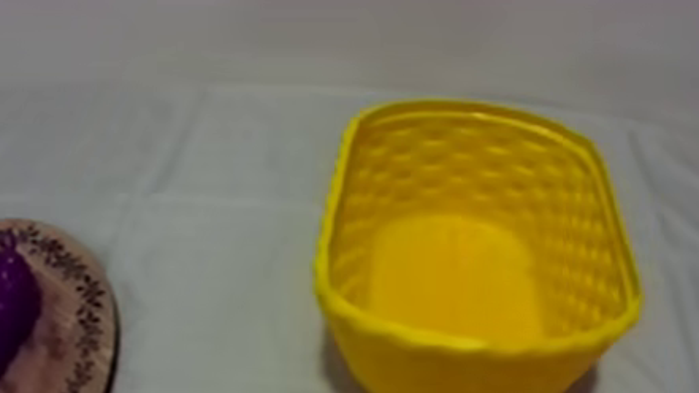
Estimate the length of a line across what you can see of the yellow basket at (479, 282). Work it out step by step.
True size ≈ 17.9 cm
Edge pixels: (321, 234), (638, 302)
Apparent size = sqrt((638 - 321)^2 + (302 - 234)^2) = 324 px
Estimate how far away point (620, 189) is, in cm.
54.9
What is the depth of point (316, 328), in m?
0.424
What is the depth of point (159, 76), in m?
0.626
